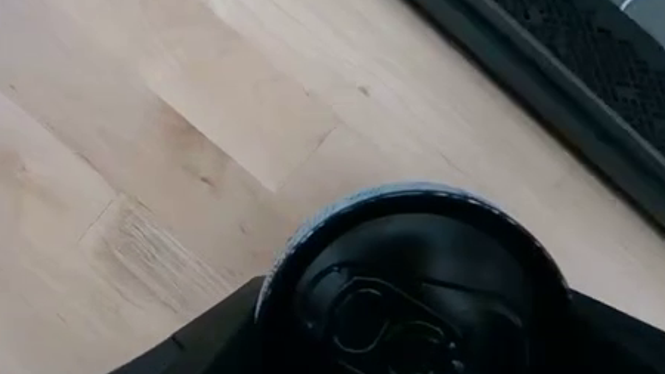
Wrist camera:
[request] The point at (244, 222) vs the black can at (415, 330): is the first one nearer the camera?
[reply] No.
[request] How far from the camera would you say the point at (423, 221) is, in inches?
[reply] 3.3 in.
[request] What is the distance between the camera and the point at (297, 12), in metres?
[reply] 0.234 m.
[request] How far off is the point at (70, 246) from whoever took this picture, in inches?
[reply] 9.2 in.
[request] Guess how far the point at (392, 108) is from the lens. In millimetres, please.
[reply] 233 mm.
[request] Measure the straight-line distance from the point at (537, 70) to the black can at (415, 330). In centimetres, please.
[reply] 17.5 cm.
